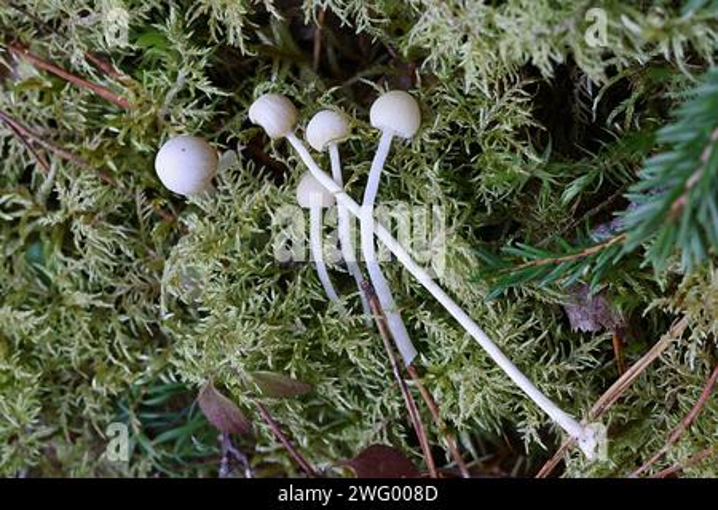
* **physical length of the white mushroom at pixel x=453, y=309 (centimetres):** 7.8
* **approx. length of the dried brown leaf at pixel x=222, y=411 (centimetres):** 1.2
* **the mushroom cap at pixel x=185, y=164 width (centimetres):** 1.1
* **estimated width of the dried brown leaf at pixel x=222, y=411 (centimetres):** 0.5
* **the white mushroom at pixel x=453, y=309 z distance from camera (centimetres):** 21.9
